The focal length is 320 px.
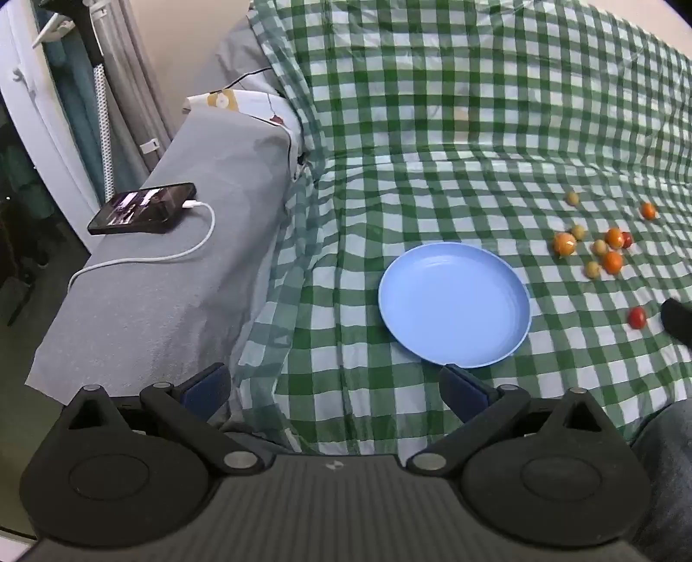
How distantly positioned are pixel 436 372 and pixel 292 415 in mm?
164

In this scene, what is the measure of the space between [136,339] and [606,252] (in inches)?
26.03

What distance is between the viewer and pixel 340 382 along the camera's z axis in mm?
343

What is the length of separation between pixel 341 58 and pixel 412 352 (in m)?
0.575

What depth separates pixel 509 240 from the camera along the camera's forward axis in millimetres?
457

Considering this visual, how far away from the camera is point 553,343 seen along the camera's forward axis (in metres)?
0.334

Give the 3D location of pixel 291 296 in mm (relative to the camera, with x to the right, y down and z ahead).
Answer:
(-56, 10, 396)

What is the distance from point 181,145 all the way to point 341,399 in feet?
1.412

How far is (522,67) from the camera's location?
1.594ft

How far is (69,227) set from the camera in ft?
2.524

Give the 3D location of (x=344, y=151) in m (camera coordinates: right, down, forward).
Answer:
(0.016, -0.299, 0.658)

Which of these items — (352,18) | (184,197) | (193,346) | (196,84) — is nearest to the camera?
(193,346)

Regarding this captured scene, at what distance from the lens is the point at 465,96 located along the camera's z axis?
0.558 meters

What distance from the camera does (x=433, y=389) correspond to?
0.326 metres

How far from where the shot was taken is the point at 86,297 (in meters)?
0.257

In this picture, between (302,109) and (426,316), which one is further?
(302,109)

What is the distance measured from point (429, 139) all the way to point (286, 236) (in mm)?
407

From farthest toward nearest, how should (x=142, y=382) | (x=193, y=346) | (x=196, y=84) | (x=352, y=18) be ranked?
1. (x=196, y=84)
2. (x=352, y=18)
3. (x=193, y=346)
4. (x=142, y=382)

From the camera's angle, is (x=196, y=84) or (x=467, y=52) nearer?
(x=467, y=52)

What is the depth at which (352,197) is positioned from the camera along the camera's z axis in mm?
551

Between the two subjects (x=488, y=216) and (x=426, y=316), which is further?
(x=488, y=216)

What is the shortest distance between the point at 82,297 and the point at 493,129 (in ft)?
2.601

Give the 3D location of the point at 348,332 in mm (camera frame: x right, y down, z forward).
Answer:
(14, 53, 385)
